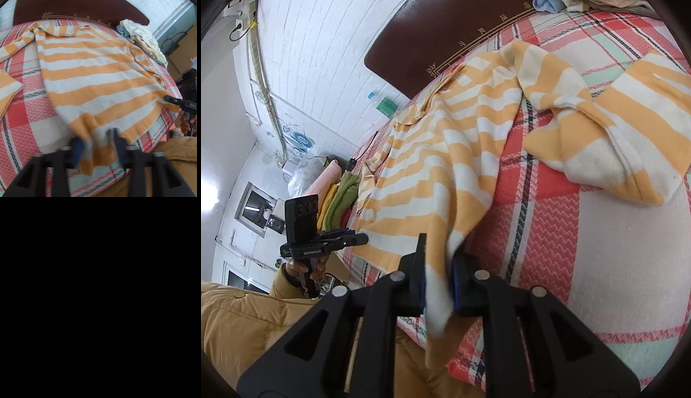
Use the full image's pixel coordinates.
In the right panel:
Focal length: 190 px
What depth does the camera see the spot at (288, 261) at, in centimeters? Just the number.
23.9
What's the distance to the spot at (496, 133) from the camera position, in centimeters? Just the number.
17.6
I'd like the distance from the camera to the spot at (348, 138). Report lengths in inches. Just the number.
42.3
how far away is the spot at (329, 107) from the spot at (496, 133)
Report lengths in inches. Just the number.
39.8
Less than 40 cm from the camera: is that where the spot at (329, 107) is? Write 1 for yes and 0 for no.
0
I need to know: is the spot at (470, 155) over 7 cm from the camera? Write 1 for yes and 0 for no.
1
